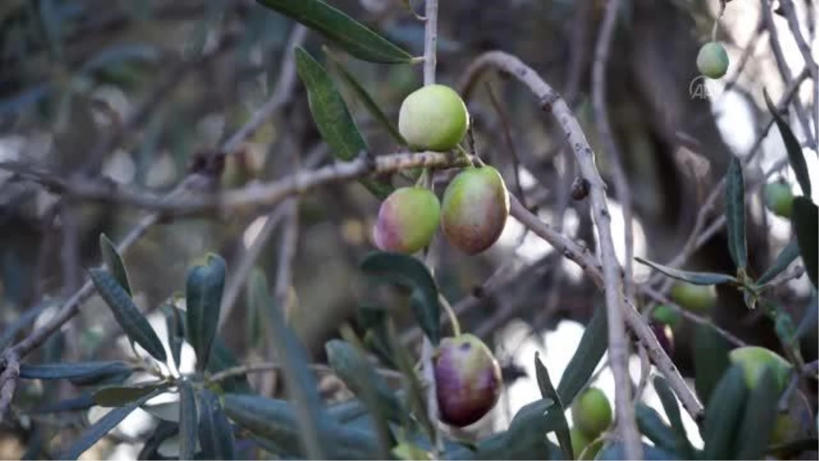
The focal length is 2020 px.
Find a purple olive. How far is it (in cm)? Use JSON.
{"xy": [465, 380], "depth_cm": 46.0}
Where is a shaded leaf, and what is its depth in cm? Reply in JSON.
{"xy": [333, 117], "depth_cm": 51.6}
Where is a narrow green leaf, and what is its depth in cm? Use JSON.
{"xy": [300, 387], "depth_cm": 38.8}
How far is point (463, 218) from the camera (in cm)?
47.6
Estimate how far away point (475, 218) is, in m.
0.473
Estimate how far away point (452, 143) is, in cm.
48.2
